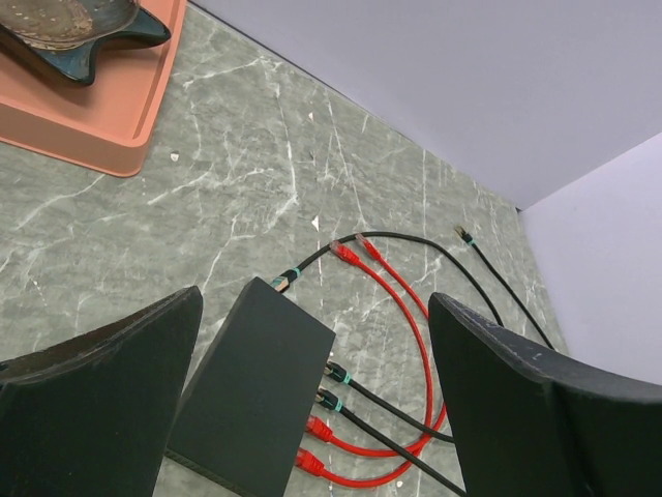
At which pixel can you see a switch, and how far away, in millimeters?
(252, 393), 318 millimeters
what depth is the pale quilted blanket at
I can't tell, because I don't see any pale quilted blanket.
